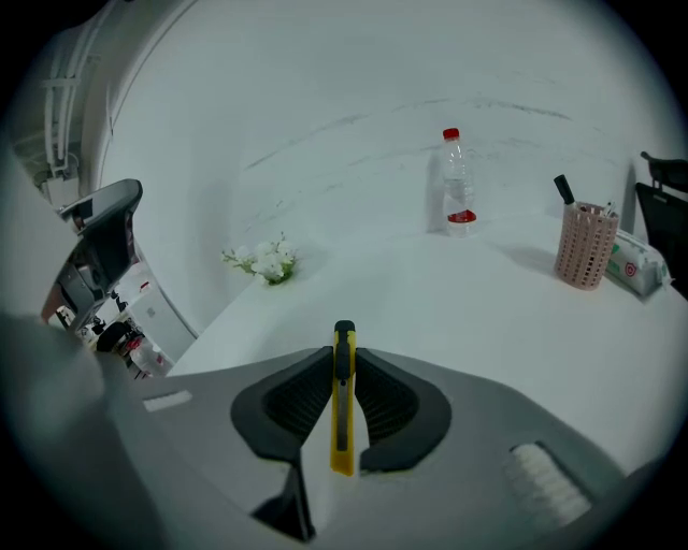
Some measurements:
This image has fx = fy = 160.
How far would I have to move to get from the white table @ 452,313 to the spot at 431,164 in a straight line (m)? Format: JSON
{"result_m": 0.33}

